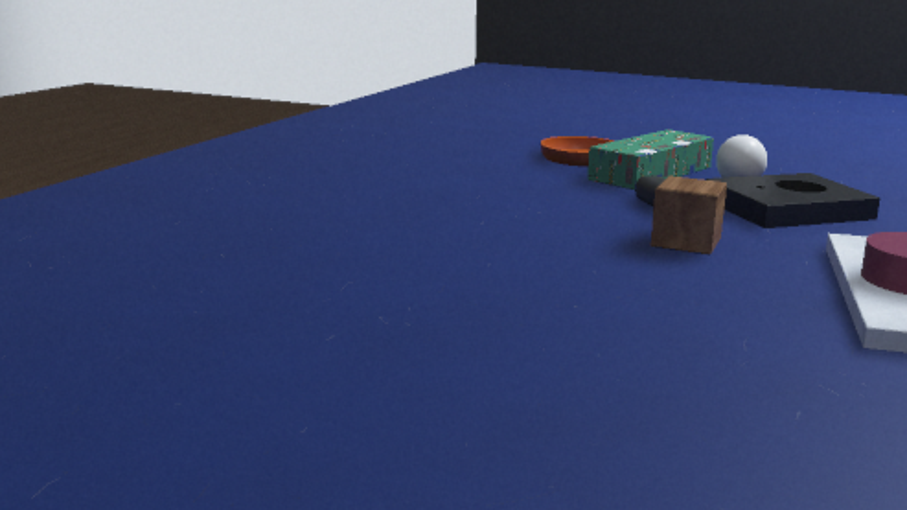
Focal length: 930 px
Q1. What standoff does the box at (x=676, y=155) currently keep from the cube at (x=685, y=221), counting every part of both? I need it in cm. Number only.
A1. 10.9

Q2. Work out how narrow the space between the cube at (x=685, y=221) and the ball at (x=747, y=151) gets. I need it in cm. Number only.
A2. 14.1

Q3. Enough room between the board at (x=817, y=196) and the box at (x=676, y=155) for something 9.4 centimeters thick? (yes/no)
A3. No.

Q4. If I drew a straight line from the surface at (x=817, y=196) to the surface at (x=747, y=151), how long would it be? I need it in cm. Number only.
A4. 8.5

